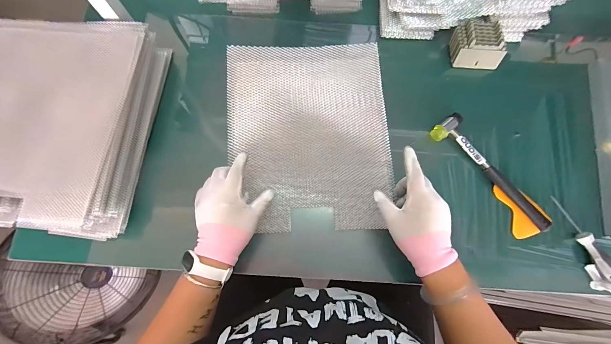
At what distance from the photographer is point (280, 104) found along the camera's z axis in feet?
1.672

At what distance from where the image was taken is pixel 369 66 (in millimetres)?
513

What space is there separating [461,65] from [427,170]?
20.90 inches

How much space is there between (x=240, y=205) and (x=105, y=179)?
215 millimetres

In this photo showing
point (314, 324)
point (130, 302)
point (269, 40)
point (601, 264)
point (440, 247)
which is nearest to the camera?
point (314, 324)

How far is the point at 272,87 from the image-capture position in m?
0.511

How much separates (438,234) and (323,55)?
363 millimetres

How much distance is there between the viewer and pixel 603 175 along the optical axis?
50.8 cm

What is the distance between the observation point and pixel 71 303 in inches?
33.02

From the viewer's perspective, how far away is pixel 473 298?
1.233 feet

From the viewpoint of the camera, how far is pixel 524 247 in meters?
0.648

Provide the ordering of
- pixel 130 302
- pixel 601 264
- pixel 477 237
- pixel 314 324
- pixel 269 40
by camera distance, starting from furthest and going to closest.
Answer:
pixel 130 302
pixel 477 237
pixel 269 40
pixel 601 264
pixel 314 324

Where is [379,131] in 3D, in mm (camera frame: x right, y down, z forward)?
(127, -71, 493)

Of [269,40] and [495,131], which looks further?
[495,131]

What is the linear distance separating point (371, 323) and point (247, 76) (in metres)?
0.423

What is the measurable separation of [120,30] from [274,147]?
322mm

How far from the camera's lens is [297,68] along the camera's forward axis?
521 mm

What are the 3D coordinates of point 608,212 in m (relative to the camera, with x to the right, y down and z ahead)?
(0.516, 0.070, 0.487)

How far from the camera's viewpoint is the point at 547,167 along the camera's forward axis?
63.7cm

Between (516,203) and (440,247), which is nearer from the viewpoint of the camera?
(440,247)

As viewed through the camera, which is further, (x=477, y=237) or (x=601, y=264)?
(x=477, y=237)

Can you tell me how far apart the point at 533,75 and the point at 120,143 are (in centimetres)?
91.0

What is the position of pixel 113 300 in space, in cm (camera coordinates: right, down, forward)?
(-62.9, 42.0, 93.7)
